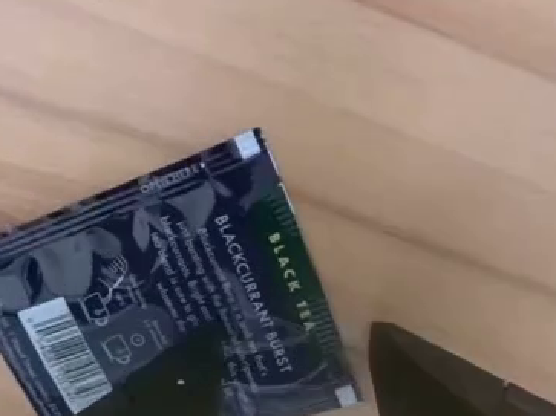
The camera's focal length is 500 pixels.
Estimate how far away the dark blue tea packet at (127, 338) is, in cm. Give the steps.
Real size ~ 7.6 cm
Edges: (20, 382), (311, 263)
Size in pixels = sqrt((311 - 20)**2 + (382 - 263)**2) = 314 px
Distance from the camera = focal length * real size / size in pixels = 500 * 7.6 / 314 = 12.1 cm
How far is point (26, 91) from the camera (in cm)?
10.4
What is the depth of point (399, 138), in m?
0.099
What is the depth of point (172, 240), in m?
0.107
